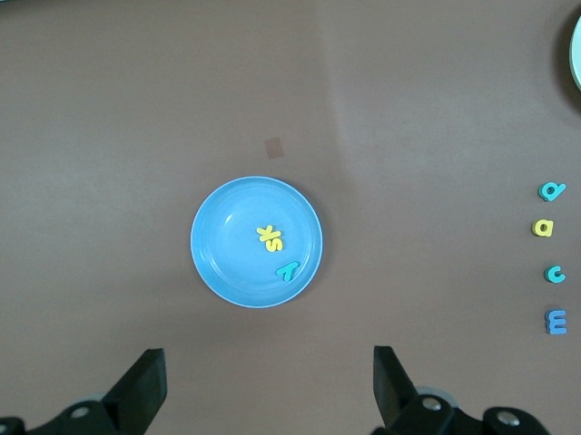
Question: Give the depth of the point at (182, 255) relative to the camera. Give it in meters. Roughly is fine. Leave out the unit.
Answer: 0.56

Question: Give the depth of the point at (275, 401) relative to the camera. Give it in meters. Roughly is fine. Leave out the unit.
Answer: 0.56

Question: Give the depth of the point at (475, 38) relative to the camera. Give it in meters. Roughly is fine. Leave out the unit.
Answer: 0.51

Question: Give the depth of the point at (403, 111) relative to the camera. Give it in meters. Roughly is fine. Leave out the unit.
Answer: 0.52

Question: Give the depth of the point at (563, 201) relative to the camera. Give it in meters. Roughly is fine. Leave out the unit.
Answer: 0.51

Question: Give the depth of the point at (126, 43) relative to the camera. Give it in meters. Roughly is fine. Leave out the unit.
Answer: 0.54

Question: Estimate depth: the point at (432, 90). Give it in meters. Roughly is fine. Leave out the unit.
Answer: 0.52

